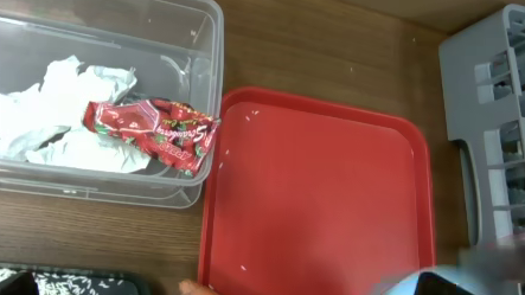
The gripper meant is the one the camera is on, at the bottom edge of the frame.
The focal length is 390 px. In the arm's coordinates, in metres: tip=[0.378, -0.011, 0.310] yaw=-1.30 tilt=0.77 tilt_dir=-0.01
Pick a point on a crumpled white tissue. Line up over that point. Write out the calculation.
Crumpled white tissue: at (45, 120)
Where the gripper would land: (144, 269)
Gap right in the image ≈ -0.105 m
Gap up in the image ≈ 0.137 m
Image right, in the arm's axes = (cos(yaw), sin(yaw)) = (cos(-1.30), sin(-1.30)) = (0.267, -0.964)
Image up, in the arm's axes = (-sin(yaw), cos(yaw)) = (0.964, 0.267)
Move = gap right × image right + gap up × image up = -0.105 × (0.267, -0.964) + 0.137 × (0.964, 0.267) = (0.104, 0.138) m
Goal = tip + move = (0.378, -0.011) + (0.104, 0.138) = (0.482, 0.127) m
Length of the move = √(0.104² + 0.138²) = 0.173 m
Lined up to begin with (within 0.02 m)? 0.173 ≥ 0.02, so no
